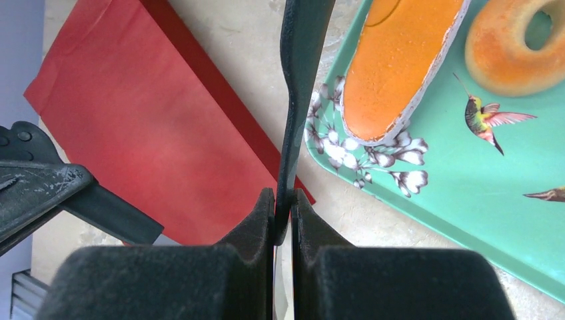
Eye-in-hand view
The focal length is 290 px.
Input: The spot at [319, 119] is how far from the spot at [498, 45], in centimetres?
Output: They're about 16.6 centimetres apart.
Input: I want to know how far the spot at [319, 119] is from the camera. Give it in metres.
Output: 0.315 metres or so.
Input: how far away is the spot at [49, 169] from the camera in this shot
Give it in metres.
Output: Maybe 0.173 metres.
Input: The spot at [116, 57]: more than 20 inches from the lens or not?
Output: No
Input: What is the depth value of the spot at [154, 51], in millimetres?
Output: About 323 millimetres.
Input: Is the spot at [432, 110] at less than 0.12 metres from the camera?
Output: No
